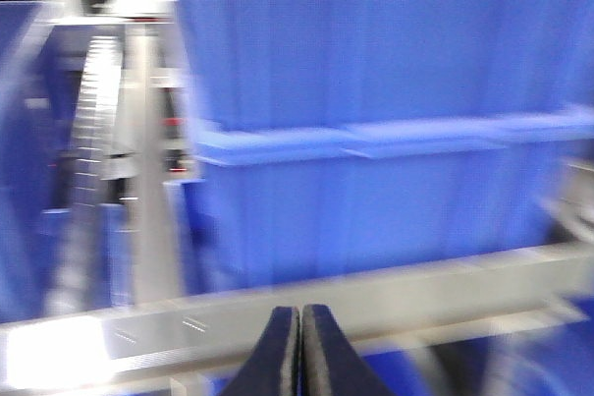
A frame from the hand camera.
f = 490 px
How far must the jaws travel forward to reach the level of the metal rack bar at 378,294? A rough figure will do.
The metal rack bar at 378,294: 0.34 meters.
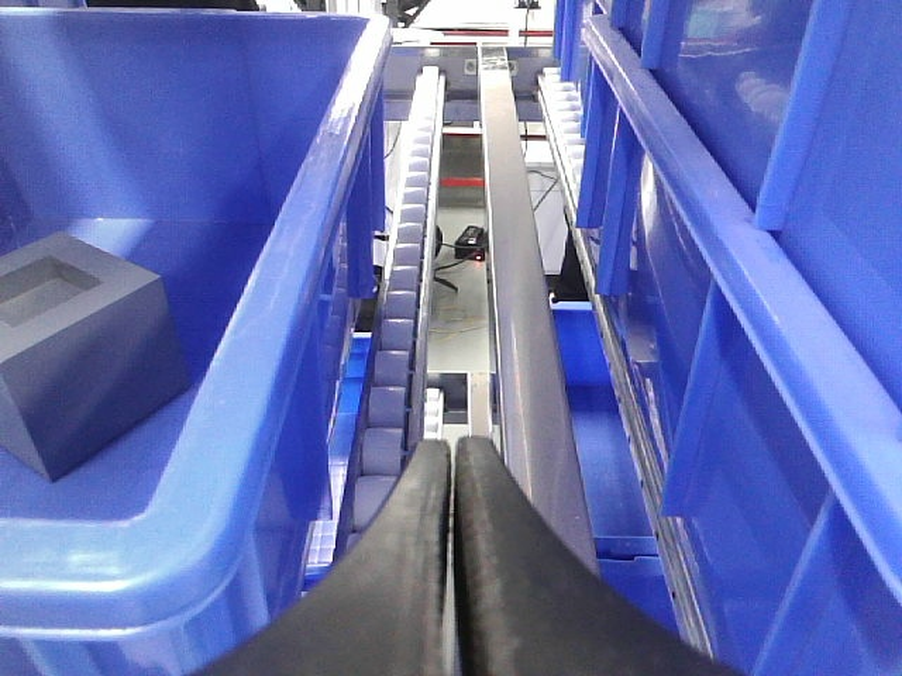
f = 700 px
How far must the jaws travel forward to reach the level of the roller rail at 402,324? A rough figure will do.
The roller rail at 402,324: 0.36 meters.
